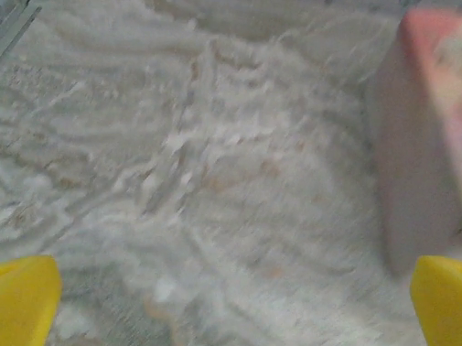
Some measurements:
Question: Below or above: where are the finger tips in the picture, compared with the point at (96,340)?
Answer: above

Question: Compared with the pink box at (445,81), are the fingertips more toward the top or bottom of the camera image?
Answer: bottom

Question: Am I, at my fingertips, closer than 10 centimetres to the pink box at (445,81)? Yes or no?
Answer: no

